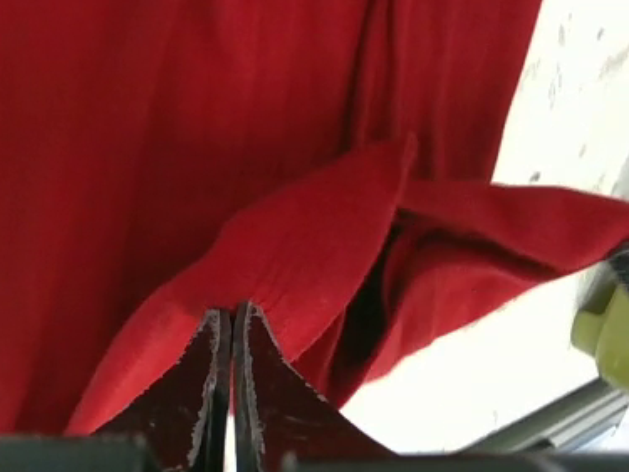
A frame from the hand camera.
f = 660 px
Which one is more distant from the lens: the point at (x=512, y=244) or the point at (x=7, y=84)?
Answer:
point at (x=512, y=244)
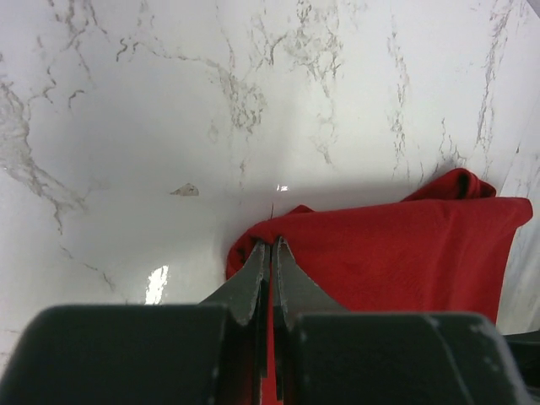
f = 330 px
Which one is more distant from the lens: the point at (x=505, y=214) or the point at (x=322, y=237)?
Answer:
point at (x=505, y=214)
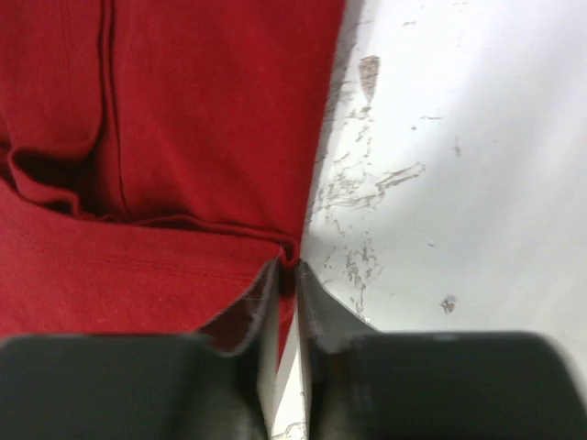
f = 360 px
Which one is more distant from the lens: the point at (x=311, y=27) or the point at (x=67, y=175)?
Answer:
point at (x=67, y=175)
